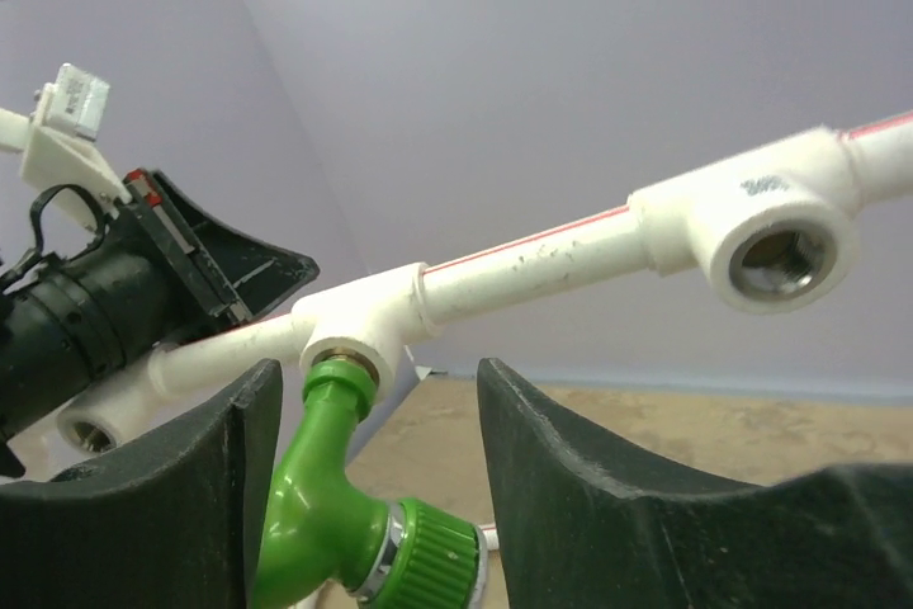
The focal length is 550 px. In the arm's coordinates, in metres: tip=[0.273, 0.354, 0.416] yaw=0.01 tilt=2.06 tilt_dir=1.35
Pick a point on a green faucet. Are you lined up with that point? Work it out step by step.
Green faucet: at (403, 552)
Spot straight below the gripper: (445, 507)
Offset right in the picture ≈ -0.012 m
Offset up in the picture ≈ -0.017 m
Picture right, in the arm's axes = (cos(yaw), sin(yaw)) = (cos(0.01), sin(0.01)) = (1.000, 0.010)
Picture up, in the arm's axes = (-sin(yaw), cos(yaw)) = (-0.010, 1.000)
Move = offset right × picture right + offset up × picture up = -0.012 × (1.000, 0.010) + (-0.017) × (-0.010, 1.000) = (-0.012, -0.017) m
Target = tip + move = (0.273, 0.354) + (-0.012, -0.017) = (0.261, 0.337) m
Length of the move = √((-0.012)² + (-0.017)²) = 0.021 m
Lined up (within 0.02 m)? 0.021 ≥ 0.02, so no
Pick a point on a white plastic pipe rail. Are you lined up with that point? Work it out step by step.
White plastic pipe rail: at (750, 216)
Spot straight below the gripper: (445, 507)
Offset right in the picture ≈ 0.110 m
Offset up in the picture ≈ 0.018 m
Picture right, in the arm's axes = (cos(yaw), sin(yaw)) = (cos(0.01), sin(0.01)) = (1.000, 0.010)
Picture up, in the arm's axes = (-sin(yaw), cos(yaw)) = (-0.010, 1.000)
Move = offset right × picture right + offset up × picture up = 0.110 × (1.000, 0.010) + 0.018 × (-0.010, 1.000) = (0.110, 0.019) m
Target = tip + move = (0.273, 0.354) + (0.110, 0.019) = (0.383, 0.373) m
Length of the move = √(0.110² + 0.019²) = 0.112 m
Lined up (within 0.02 m)? 0.112 ≥ 0.02, so no
